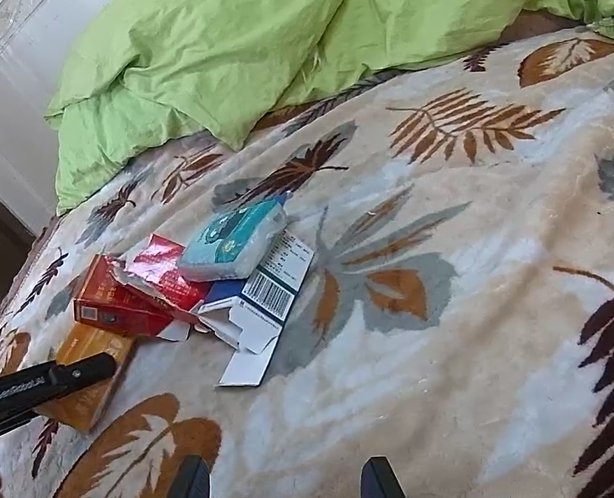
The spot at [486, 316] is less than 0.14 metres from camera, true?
no
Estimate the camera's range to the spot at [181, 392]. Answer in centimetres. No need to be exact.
25 centimetres
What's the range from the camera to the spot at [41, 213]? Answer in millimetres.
1130 millimetres
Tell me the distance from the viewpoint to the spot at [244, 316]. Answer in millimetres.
243 millimetres
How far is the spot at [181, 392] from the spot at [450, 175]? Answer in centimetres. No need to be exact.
24 centimetres
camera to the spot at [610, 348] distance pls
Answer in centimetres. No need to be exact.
15 centimetres
